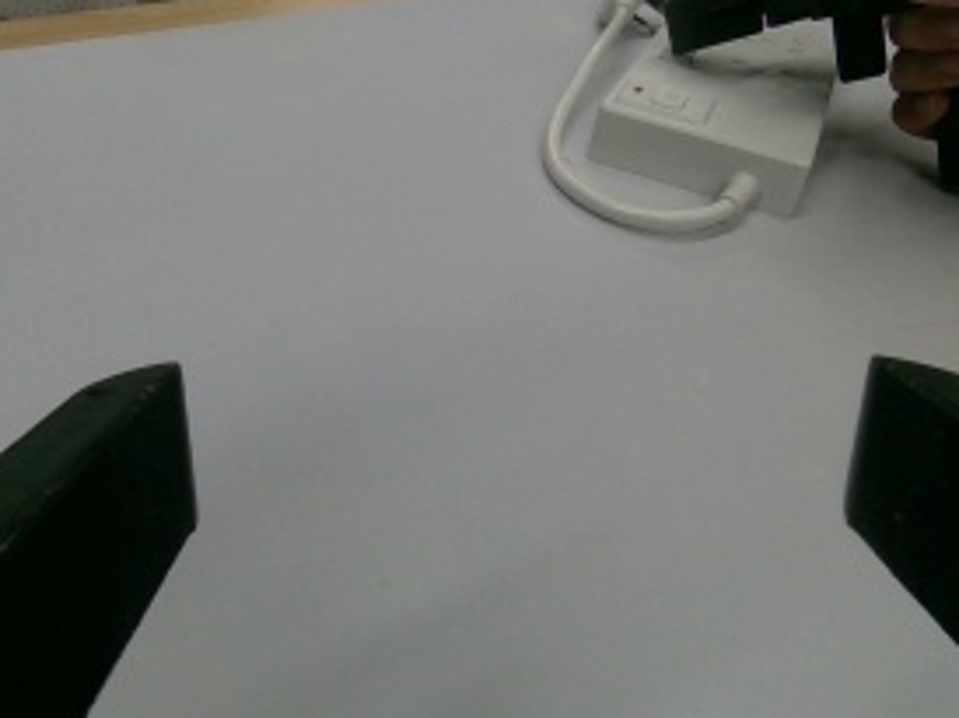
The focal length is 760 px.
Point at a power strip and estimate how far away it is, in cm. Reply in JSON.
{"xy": [712, 113], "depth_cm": 31.4}
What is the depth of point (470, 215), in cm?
29.3
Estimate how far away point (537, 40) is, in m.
0.420
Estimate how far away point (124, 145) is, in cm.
31.4
